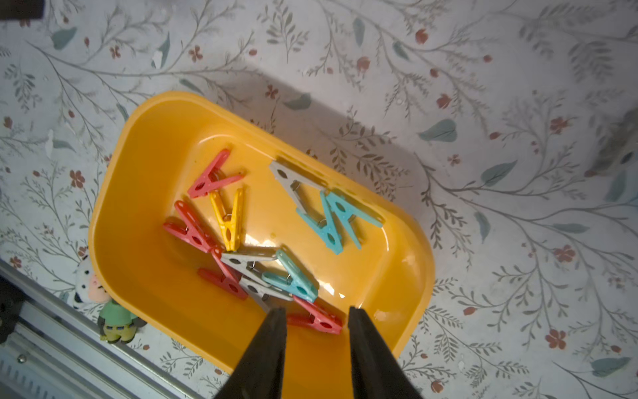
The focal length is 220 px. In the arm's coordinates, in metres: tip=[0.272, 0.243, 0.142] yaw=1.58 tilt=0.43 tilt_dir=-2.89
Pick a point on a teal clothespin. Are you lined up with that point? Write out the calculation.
Teal clothespin: at (326, 231)
Going straight down, the gripper lands at: (331, 248)
Offset right in the image ≈ -0.004 m
Offset up in the image ≈ 0.014 m
Image right, in the arm's axes = (cos(yaw), sin(yaw)) = (cos(1.58), sin(1.58)) = (-0.009, 1.000)
Image up, in the arm's axes = (-sin(yaw), cos(yaw)) = (-1.000, -0.009)
Move = offset right × image right + offset up × image up = -0.004 × (-0.009, 1.000) + 0.014 × (-1.000, -0.009) = (-0.014, -0.004) m
Target = tip + move = (0.272, 0.243) + (-0.014, -0.004) = (0.258, 0.239) m
Length of the move = √((-0.014)² + (-0.004)²) = 0.015 m
Lined up (within 0.02 m)? 0.015 < 0.02, so yes
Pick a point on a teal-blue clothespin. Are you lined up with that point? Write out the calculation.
Teal-blue clothespin: at (300, 287)
Going straight down, the gripper lands at: (331, 248)
Offset right in the image ≈ -0.030 m
Offset up in the image ≈ -0.039 m
Image right, in the arm's axes = (cos(yaw), sin(yaw)) = (cos(1.58), sin(1.58)) = (-0.009, 1.000)
Image up, in the arm's axes = (-sin(yaw), cos(yaw)) = (-1.000, -0.009)
Move = offset right × image right + offset up × image up = -0.030 × (-0.009, 1.000) + (-0.039) × (-1.000, -0.009) = (0.039, -0.030) m
Target = tip + move = (0.272, 0.243) + (0.039, -0.030) = (0.311, 0.213) m
Length of the move = √(0.039² + (-0.030)²) = 0.049 m
Lined up (within 0.02 m)? 0.049 ≥ 0.02, so no
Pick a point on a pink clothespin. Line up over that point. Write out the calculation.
Pink clothespin: at (207, 183)
Going straight down, the gripper lands at: (331, 248)
Offset right in the image ≈ -0.118 m
Offset up in the image ≈ 0.055 m
Image right, in the arm's axes = (cos(yaw), sin(yaw)) = (cos(1.58), sin(1.58)) = (-0.009, 1.000)
Image up, in the arm's axes = (-sin(yaw), cos(yaw)) = (-1.000, -0.009)
Move = offset right × image right + offset up × image up = -0.118 × (-0.009, 1.000) + 0.055 × (-1.000, -0.009) = (-0.054, -0.118) m
Target = tip + move = (0.272, 0.243) + (-0.054, -0.118) = (0.218, 0.125) m
Length of the move = √((-0.054)² + (-0.118)²) = 0.130 m
Lined up to begin with (within 0.02 m)? 0.130 ≥ 0.02, so no
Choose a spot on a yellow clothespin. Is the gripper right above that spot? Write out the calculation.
Yellow clothespin: at (229, 220)
Going straight down, the gripper lands at: (331, 248)
Offset right in the image ≈ -0.098 m
Offset up in the image ≈ 0.022 m
Image right, in the arm's axes = (cos(yaw), sin(yaw)) = (cos(1.58), sin(1.58)) = (-0.009, 1.000)
Image up, in the arm's axes = (-sin(yaw), cos(yaw)) = (-1.000, -0.009)
Move = offset right × image right + offset up × image up = -0.098 × (-0.009, 1.000) + 0.022 × (-1.000, -0.009) = (-0.021, -0.098) m
Target = tip + move = (0.272, 0.243) + (-0.021, -0.098) = (0.251, 0.145) m
Length of the move = √((-0.021)² + (-0.098)²) = 0.100 m
Lined up (within 0.02 m)? 0.100 ≥ 0.02, so no
